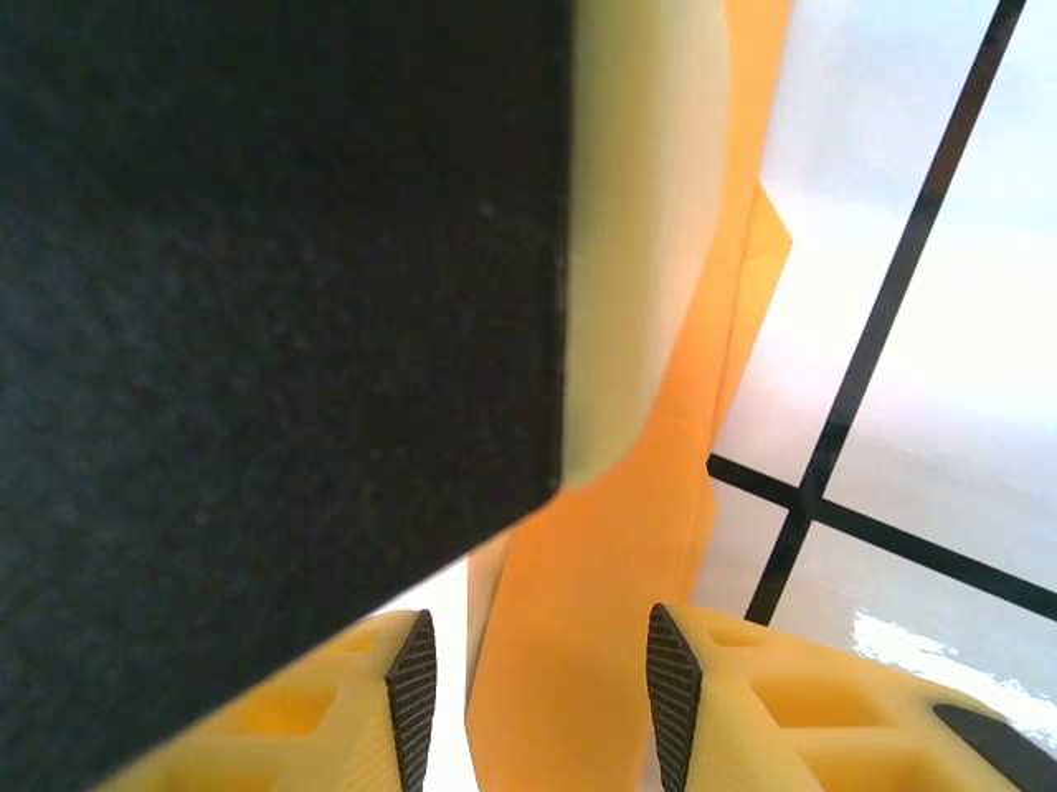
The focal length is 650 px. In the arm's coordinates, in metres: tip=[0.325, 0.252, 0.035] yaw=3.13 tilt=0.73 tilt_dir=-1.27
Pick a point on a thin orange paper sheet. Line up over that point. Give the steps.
Thin orange paper sheet: at (559, 710)
Going straight down, the gripper lands at: (575, 625)
Error right in the image ≈ -0.004 m
Error up in the image ≈ -0.014 m
Image right, in the arm's axes = (cos(yaw), sin(yaw)) = (cos(3.13), sin(3.13)) = (-1.000, 0.012)
Image up, in the arm's axes = (-sin(yaw), cos(yaw)) = (-0.012, -1.000)
Move = error right · image right + error up · image up = -0.004 · (-1.000, 0.012) + (-0.014) · (-0.012, -1.000) = (0.004, 0.014) m
New position = tip + move = (0.325, 0.252) + (0.004, 0.014) = (0.329, 0.266) m
Distance to move = √(0.004² + 0.014²) = 0.015 m
Lined up before the move (within 0.02 m)? 0.015 < 0.02, so yes
